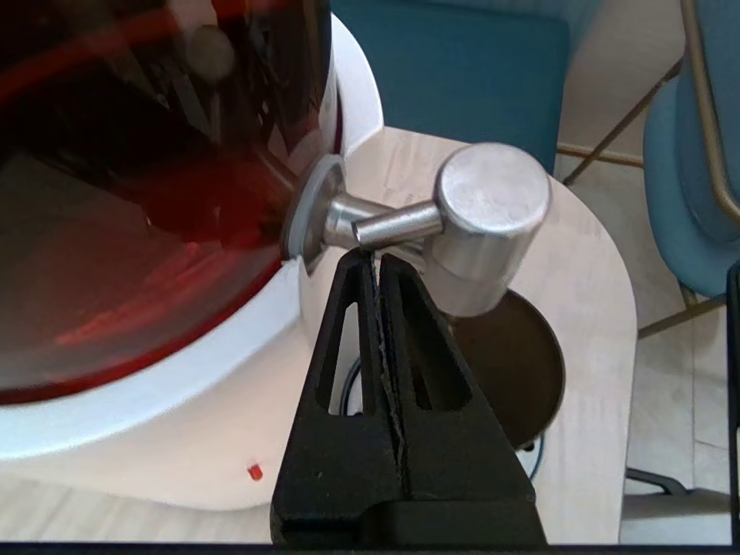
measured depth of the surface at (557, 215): 431 mm.
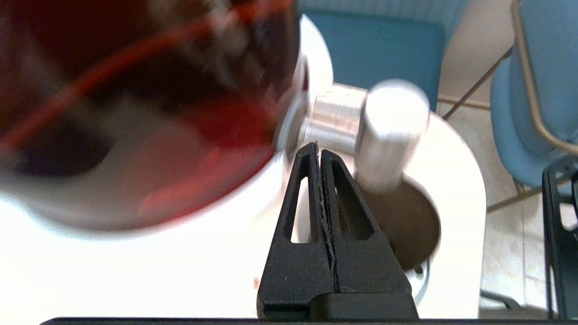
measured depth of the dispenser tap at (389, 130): 111 mm.
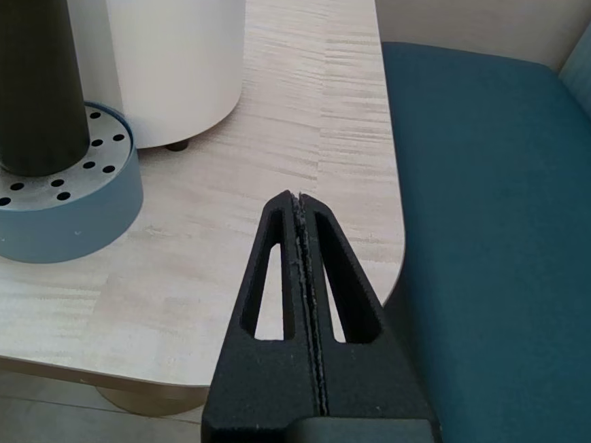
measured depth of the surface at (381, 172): 372 mm.
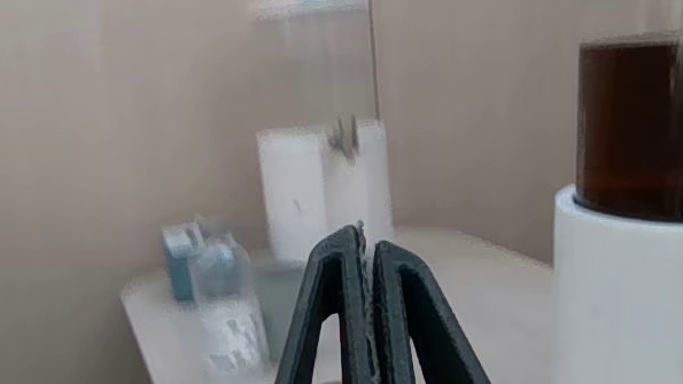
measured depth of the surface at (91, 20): 1271 mm.
